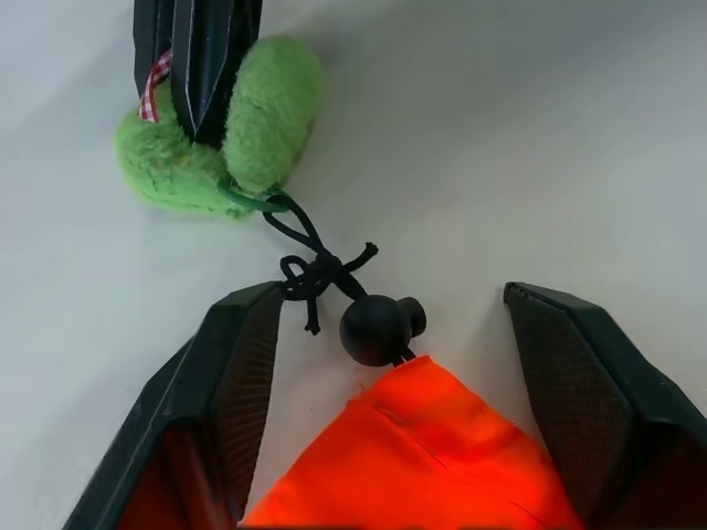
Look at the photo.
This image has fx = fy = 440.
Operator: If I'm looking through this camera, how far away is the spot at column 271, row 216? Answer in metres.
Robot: 0.140 metres
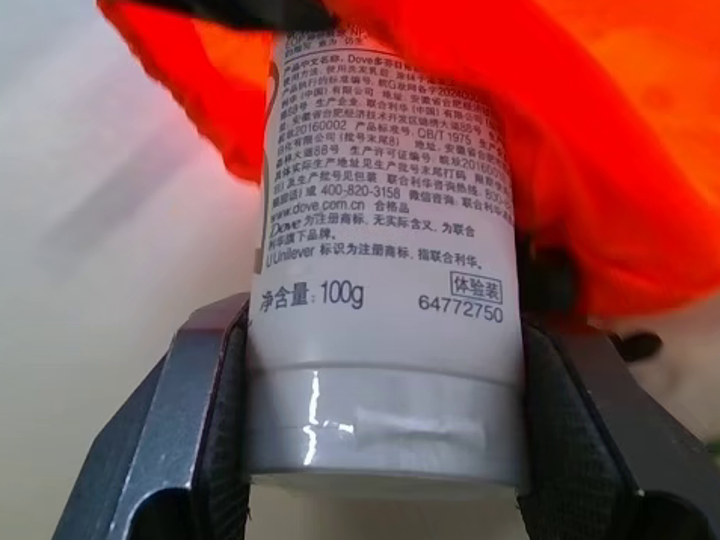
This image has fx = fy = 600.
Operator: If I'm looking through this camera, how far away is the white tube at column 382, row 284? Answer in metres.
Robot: 0.076 metres
